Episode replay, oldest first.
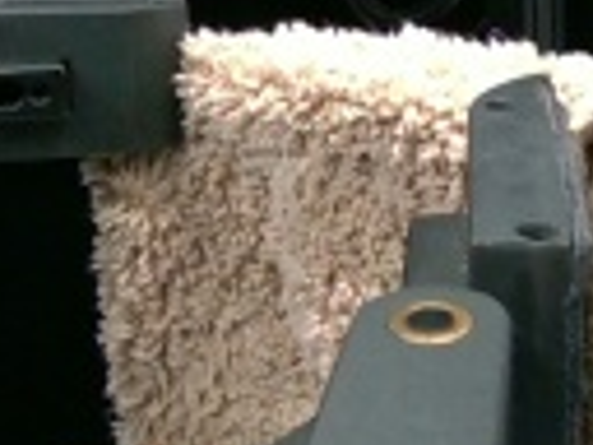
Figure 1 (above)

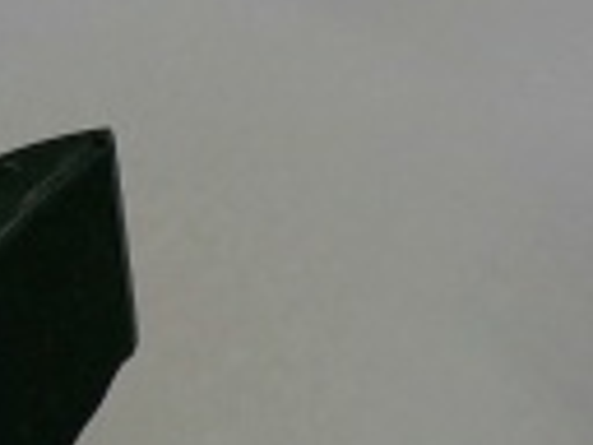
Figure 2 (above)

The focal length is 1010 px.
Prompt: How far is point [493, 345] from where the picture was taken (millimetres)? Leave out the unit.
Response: 209

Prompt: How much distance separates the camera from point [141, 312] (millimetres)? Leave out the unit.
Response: 244

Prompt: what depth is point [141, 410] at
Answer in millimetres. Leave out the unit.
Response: 231

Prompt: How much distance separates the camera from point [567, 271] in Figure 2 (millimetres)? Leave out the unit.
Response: 212

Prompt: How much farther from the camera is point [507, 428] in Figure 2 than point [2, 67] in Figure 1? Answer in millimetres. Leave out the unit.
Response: 37

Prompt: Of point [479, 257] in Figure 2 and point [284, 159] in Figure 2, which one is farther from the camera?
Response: point [284, 159] in Figure 2

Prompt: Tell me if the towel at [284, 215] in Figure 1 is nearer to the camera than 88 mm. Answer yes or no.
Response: No

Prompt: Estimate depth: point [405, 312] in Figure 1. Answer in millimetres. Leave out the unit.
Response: 72

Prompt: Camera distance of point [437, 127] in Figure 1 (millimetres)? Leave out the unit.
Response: 119

